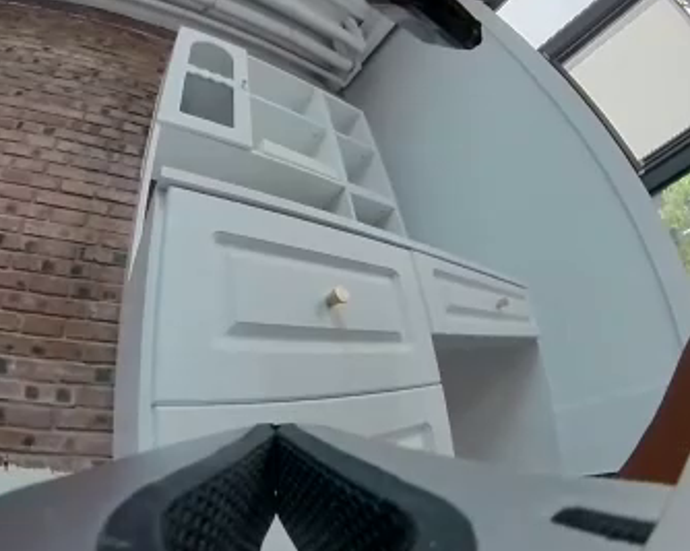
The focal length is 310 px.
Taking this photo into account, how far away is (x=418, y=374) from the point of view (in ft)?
1.396

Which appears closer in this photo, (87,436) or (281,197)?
(87,436)

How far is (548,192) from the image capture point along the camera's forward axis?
3.944ft

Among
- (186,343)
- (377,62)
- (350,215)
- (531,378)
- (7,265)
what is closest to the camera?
(186,343)

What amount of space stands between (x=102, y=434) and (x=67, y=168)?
868 millimetres

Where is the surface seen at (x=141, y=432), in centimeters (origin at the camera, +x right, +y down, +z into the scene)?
(-15.1, 12.5, 19.1)

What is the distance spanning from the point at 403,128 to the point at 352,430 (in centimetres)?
184.6

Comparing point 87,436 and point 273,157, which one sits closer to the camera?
point 87,436

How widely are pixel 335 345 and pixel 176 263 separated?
0.193 meters

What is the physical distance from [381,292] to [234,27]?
198.2 centimetres

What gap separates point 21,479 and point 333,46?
264.6cm

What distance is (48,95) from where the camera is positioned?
2.491 feet

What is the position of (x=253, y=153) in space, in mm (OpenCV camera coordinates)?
(-280, -392, 922)

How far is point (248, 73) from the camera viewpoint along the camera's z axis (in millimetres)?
1226

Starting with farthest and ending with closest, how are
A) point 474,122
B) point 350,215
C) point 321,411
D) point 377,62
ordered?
point 377,62, point 474,122, point 350,215, point 321,411

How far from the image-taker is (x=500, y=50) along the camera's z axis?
1369 millimetres

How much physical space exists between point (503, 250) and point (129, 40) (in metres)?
2.088

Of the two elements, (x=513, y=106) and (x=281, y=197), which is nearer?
(x=281, y=197)

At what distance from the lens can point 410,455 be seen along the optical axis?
83 millimetres

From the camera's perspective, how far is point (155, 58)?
1209 millimetres

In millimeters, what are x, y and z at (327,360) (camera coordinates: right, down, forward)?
(-17, 91, 331)

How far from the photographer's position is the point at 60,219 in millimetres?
691

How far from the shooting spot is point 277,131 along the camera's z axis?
48.12 inches
